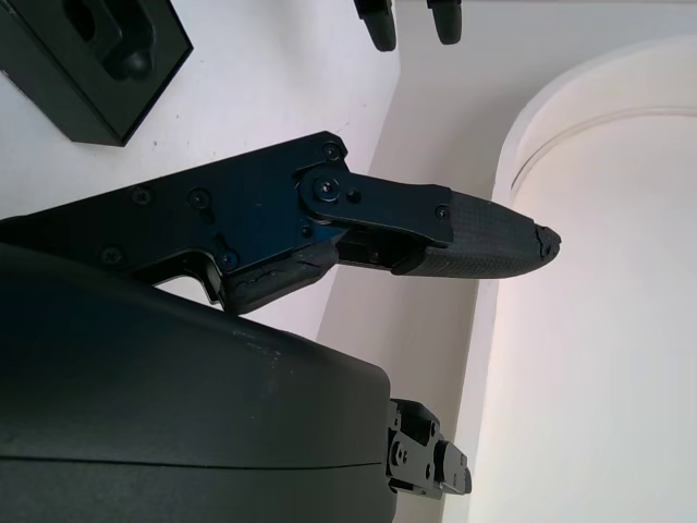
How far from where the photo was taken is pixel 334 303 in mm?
828

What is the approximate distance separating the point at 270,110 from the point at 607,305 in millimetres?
747

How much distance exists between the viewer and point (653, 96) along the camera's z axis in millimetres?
1005

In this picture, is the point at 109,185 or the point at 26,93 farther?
the point at 109,185

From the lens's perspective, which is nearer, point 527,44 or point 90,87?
point 90,87

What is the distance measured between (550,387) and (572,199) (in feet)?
1.479

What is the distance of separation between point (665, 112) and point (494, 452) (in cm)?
92.6

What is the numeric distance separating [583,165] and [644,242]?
0.245 meters

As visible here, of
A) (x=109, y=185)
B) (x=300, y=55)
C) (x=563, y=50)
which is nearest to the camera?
(x=109, y=185)

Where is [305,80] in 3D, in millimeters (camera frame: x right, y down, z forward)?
(-62, -216, 505)

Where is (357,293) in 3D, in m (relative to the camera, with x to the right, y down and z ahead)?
(0.000, 0.068, 0.954)

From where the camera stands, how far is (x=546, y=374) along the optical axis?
2.597ft

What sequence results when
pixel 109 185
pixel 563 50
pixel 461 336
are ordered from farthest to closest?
pixel 563 50 → pixel 461 336 → pixel 109 185

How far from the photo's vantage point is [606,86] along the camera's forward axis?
39.73 inches

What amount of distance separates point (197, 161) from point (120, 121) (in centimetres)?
12.3

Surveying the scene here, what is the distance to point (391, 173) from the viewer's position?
1028 millimetres

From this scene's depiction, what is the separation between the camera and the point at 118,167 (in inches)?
10.59

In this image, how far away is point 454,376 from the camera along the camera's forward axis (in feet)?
2.783

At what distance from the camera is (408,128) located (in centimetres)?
109.2

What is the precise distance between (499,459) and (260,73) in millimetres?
701

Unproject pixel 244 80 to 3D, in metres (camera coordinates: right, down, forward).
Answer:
(-0.103, -0.166, 0.386)

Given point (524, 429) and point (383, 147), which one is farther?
point (383, 147)

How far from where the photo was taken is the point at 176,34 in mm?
248
